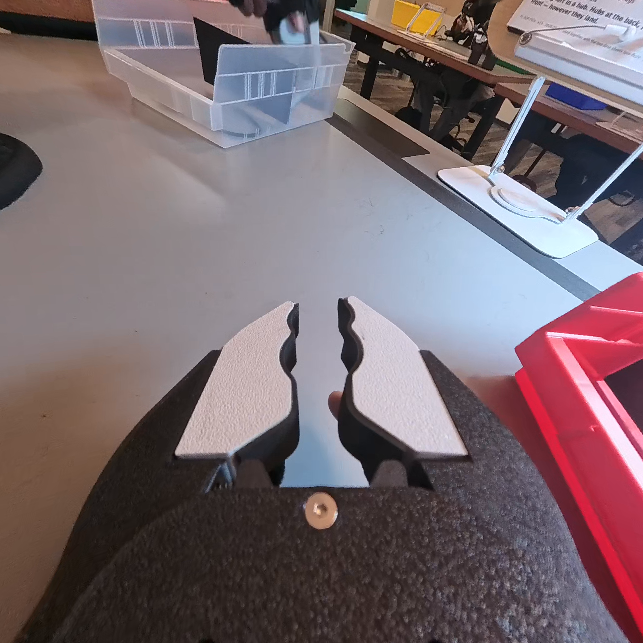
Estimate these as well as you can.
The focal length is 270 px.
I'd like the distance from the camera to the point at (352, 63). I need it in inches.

Roughly 162.0 inches.

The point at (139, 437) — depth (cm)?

About 6.6 centimeters from the camera.

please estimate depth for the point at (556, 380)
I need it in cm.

The point at (556, 380) sits about 17.0 centimeters away.

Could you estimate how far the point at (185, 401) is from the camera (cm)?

The point at (185, 401) sits about 7.6 centimeters away.

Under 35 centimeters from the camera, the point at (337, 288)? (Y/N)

Y

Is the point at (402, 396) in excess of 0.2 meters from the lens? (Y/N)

N

